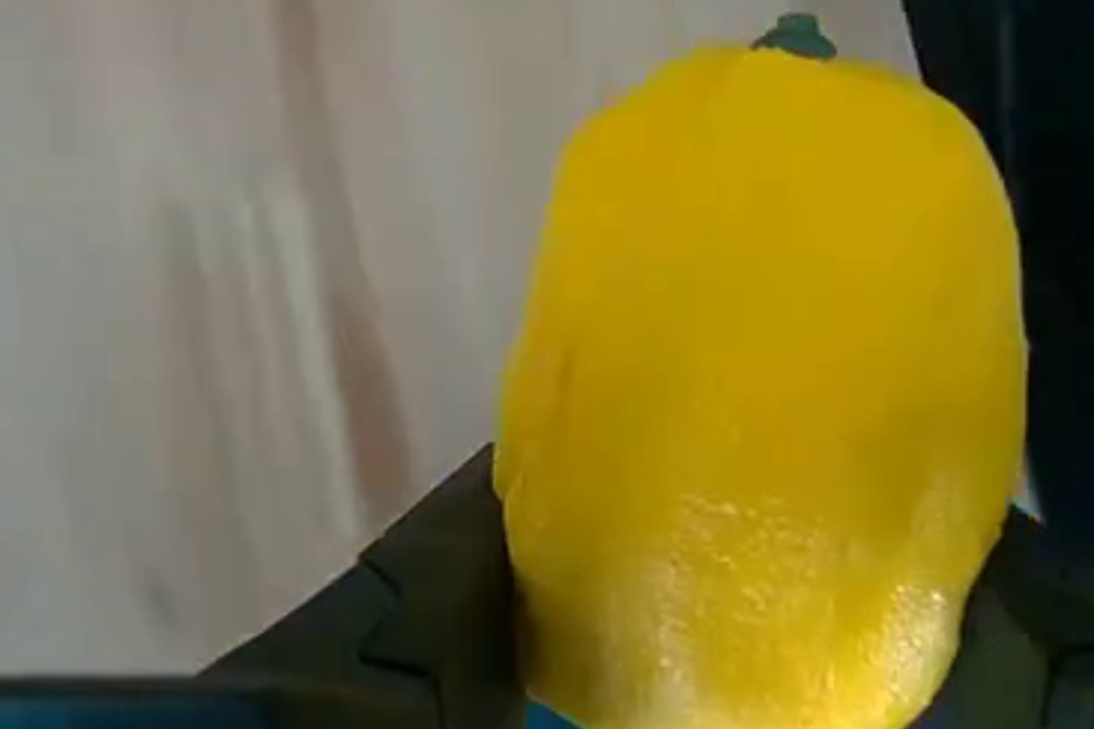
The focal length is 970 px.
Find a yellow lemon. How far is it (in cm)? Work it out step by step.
Location: (760, 419)
Edge pixels: (507, 385), (1021, 439)
Apparent size = √((1021 − 507)² + (439 − 385)²) = 517 px
Physical size ≈ 4.2 cm
Depth = focal length × physical size ÷ apparent size = 970 × 4.2 ÷ 517 = 7.9 cm
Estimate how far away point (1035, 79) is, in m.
0.37
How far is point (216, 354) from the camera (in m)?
0.25
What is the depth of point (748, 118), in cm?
7.8
